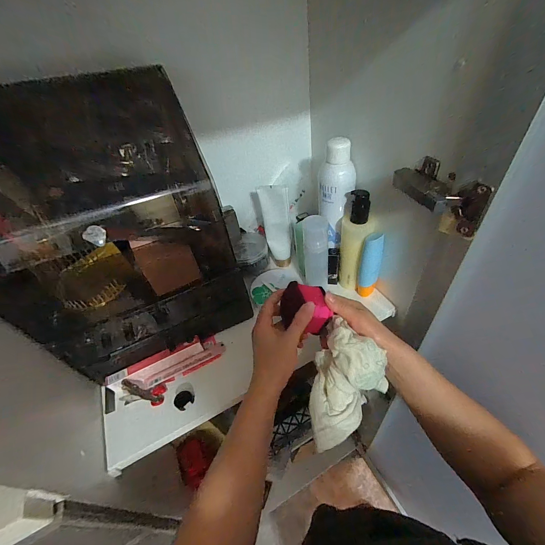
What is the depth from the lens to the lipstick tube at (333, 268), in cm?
48.7
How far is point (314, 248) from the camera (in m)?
0.44
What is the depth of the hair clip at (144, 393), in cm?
37.1
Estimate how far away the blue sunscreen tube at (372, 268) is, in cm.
44.0
